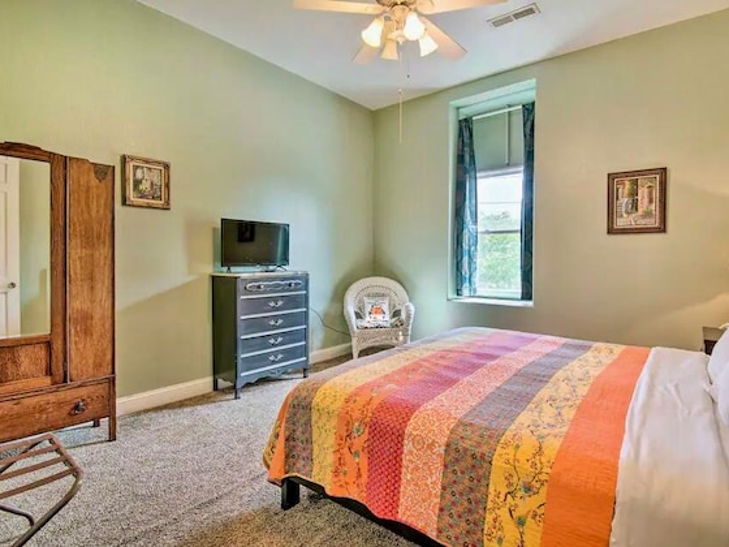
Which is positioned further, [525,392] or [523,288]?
[523,288]

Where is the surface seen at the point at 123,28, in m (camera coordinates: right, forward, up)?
(-1.78, 3.03, 1.80)

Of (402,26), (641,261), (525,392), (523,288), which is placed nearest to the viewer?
(525,392)

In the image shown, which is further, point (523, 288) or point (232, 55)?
point (523, 288)

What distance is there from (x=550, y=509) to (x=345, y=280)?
4.00 m

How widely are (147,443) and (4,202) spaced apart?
1.62 m

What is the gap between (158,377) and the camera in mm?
3291

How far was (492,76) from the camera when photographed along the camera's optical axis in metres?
4.32

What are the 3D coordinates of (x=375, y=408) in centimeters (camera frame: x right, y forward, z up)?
(4, 159, -51)

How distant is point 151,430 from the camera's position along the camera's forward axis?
111 inches

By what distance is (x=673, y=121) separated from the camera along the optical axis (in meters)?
3.40

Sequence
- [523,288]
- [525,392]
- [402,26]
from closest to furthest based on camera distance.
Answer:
[525,392], [402,26], [523,288]

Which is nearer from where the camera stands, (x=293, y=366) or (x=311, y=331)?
(x=293, y=366)

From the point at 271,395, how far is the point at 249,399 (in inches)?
7.4

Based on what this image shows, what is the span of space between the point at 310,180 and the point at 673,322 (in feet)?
11.8

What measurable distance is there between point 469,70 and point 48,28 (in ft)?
11.5

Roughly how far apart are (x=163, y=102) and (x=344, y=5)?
1776 mm

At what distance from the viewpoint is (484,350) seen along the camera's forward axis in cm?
241

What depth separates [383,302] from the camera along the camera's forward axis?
15.9 ft

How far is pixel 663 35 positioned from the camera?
3426mm

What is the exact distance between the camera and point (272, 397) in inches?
136

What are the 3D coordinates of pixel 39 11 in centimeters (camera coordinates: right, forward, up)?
(-210, 266, 170)

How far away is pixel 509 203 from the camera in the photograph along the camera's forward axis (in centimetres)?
460
